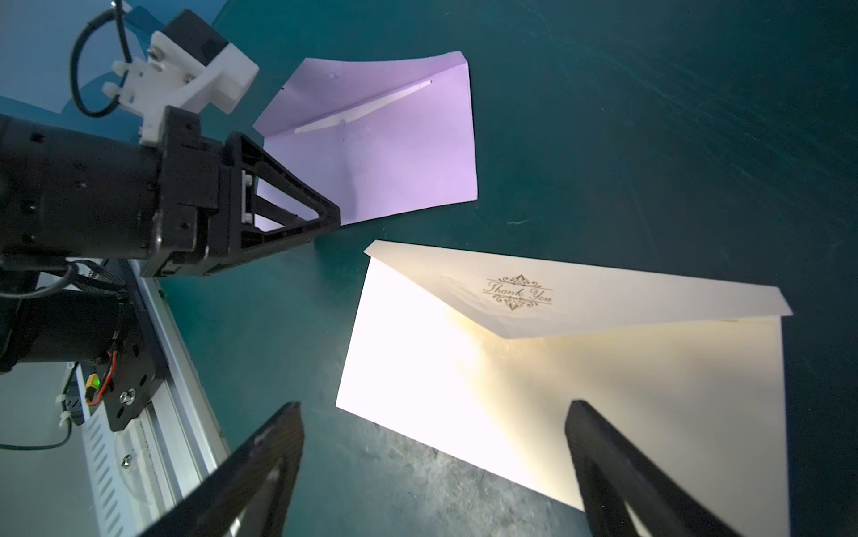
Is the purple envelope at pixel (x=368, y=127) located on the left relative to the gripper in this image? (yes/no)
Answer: Yes
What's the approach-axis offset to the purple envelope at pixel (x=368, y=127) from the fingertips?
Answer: Still 22.3 centimetres.
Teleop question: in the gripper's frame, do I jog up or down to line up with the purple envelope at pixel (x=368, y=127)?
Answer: Move up.
